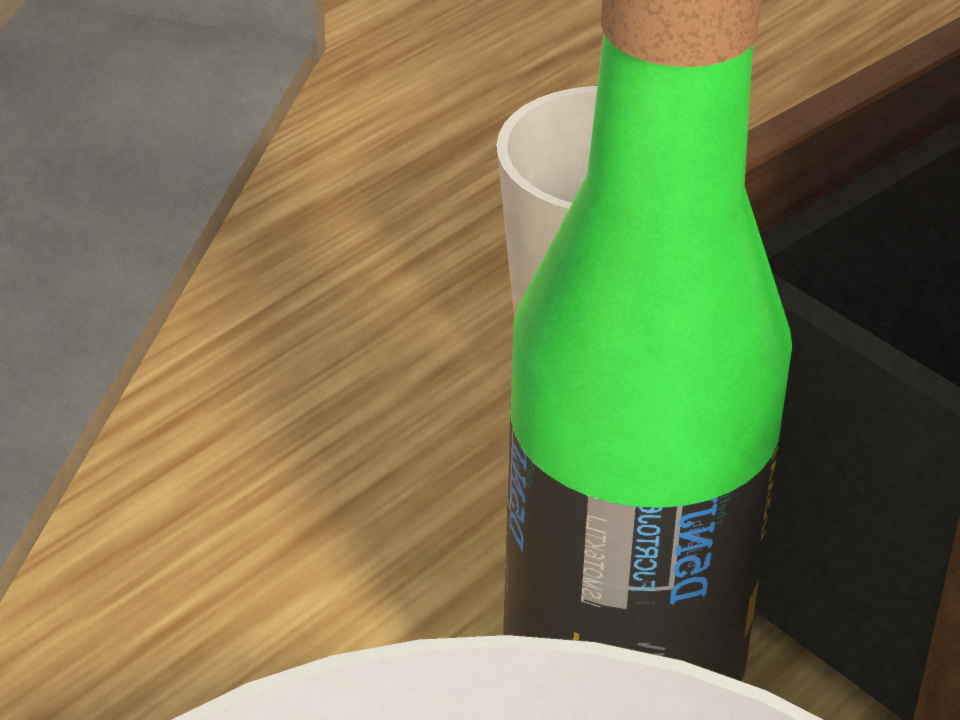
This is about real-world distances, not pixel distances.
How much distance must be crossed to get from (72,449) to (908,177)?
9.89 inches

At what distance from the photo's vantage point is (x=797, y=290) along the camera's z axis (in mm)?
499

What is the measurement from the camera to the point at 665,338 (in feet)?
1.358

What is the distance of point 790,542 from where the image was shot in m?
0.532

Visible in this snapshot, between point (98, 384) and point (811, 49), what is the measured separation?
327 mm

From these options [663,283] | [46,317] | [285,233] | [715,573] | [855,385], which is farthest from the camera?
[285,233]

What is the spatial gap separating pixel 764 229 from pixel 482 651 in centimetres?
16.0

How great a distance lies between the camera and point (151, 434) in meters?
0.622

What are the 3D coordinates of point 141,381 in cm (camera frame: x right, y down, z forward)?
(-10.5, 0.7, 64.1)

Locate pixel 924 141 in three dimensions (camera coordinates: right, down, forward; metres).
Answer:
(0.119, -0.058, 0.550)

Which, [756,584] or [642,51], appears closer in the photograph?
[642,51]

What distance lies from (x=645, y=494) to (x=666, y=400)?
0.98 inches

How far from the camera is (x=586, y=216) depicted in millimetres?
416

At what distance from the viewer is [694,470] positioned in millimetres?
430

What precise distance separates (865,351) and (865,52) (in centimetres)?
34.3

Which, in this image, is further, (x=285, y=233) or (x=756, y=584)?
(x=285, y=233)

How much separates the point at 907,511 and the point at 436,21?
38.1 cm

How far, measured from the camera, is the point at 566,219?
16.78 inches

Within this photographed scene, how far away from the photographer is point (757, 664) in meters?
0.555

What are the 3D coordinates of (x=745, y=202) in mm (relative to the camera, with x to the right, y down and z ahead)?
(54, -32, 417)

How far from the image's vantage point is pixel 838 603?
52.7cm

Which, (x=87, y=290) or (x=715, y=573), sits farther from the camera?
(x=87, y=290)

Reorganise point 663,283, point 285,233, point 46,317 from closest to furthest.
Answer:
point 663,283 < point 46,317 < point 285,233
